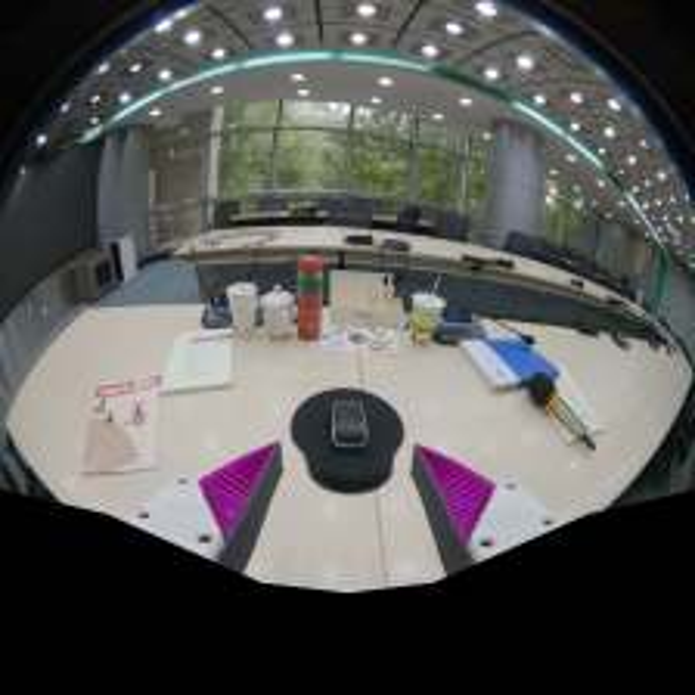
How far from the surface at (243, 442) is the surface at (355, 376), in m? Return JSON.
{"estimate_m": 0.292}
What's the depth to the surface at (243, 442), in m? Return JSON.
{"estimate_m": 0.438}
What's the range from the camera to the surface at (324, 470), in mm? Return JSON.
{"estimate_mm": 399}
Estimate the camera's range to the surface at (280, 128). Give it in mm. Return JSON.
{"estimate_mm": 3699}
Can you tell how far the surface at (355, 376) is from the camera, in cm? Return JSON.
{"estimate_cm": 62.2}
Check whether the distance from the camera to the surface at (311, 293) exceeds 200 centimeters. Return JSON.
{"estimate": false}
